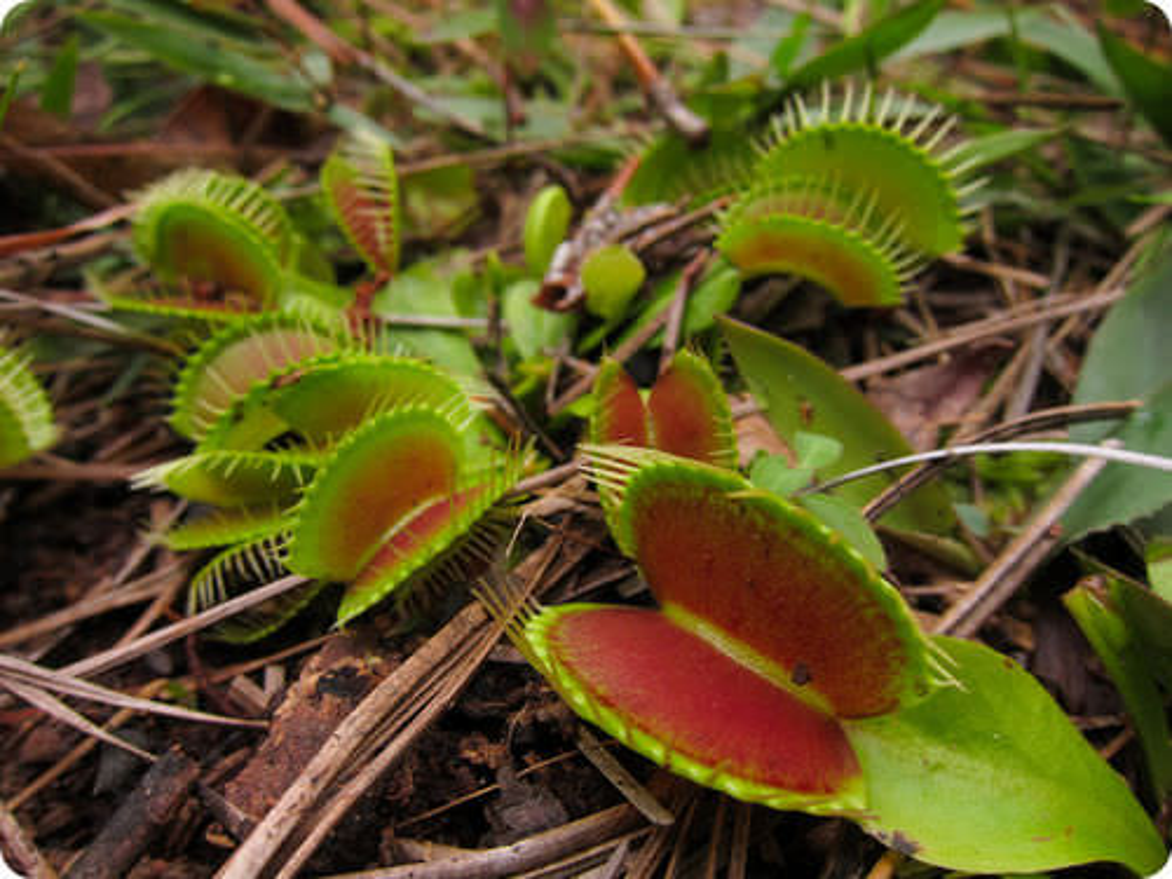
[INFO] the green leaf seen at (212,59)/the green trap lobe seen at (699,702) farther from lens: green leaf
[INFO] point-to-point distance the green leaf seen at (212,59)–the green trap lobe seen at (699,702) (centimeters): 11
